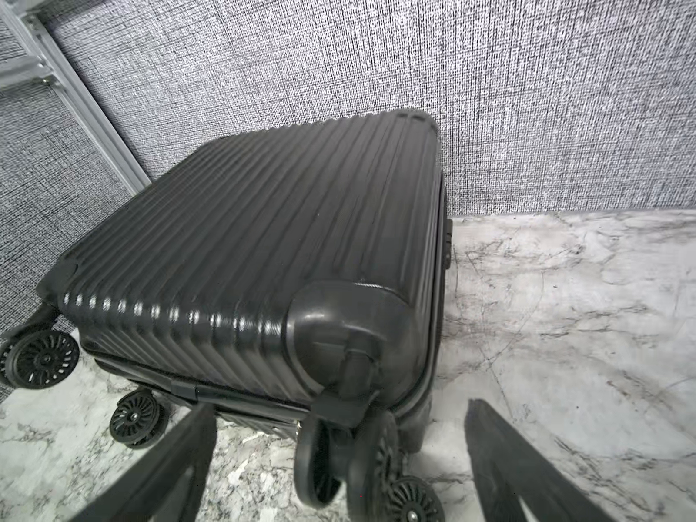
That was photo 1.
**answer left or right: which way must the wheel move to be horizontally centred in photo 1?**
Right

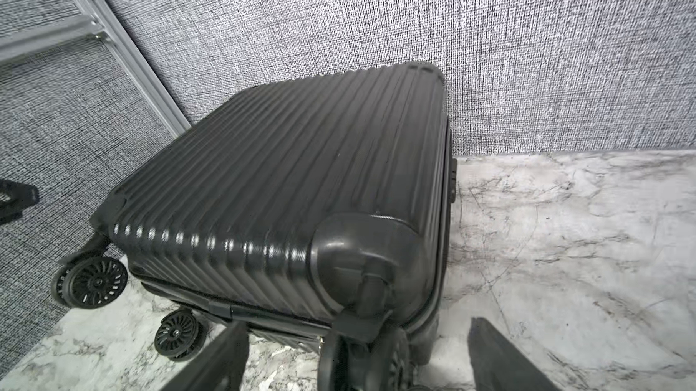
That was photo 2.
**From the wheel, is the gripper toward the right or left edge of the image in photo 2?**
Right

